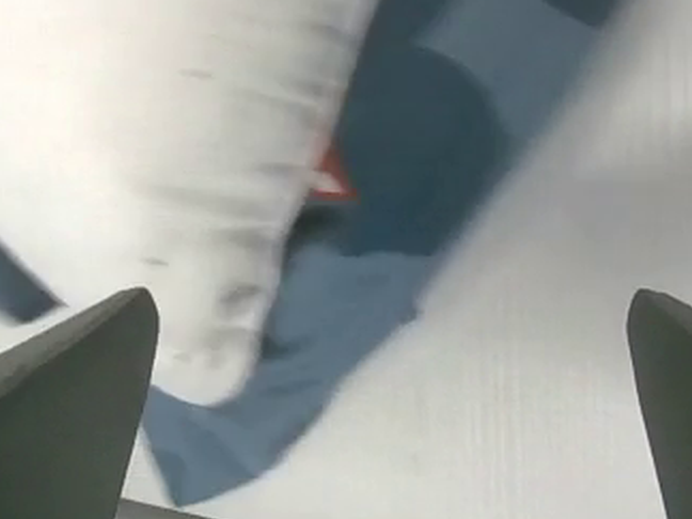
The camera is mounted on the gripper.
In the comparison between the surface at (502, 240) and the surface at (340, 396), the closer to the camera is the surface at (502, 240).
The camera is separated from the surface at (451, 398) by 33.0 centimeters.
Straight-line distance, the surface at (502, 240) to the surface at (451, 398): 6.8 centimeters.
The range from the camera to the surface at (690, 340) is 12.0 centimeters.
The estimated depth of the surface at (684, 45) from the camera is 26.3 centimeters.
